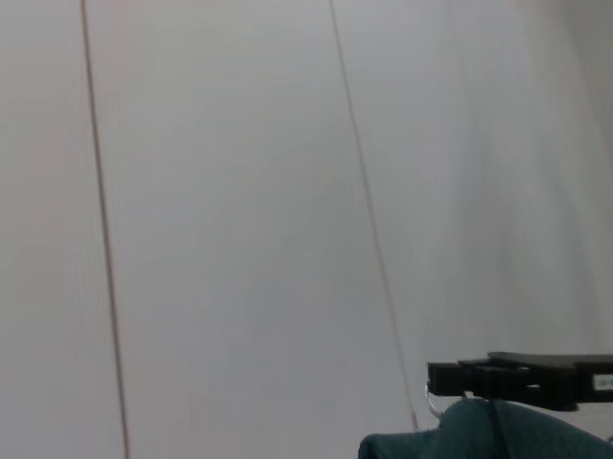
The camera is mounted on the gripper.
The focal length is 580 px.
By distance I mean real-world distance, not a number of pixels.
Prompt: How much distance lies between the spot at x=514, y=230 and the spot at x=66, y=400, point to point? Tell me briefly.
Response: About 0.83 m.

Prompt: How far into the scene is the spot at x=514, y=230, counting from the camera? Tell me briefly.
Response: Roughly 1.05 m from the viewpoint.

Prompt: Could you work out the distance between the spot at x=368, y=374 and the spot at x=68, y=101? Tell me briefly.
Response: Somewhere around 0.43 m.

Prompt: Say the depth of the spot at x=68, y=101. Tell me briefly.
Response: Around 0.49 m.

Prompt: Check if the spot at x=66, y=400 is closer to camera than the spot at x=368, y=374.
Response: yes

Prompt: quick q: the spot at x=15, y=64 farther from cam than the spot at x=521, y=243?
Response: no

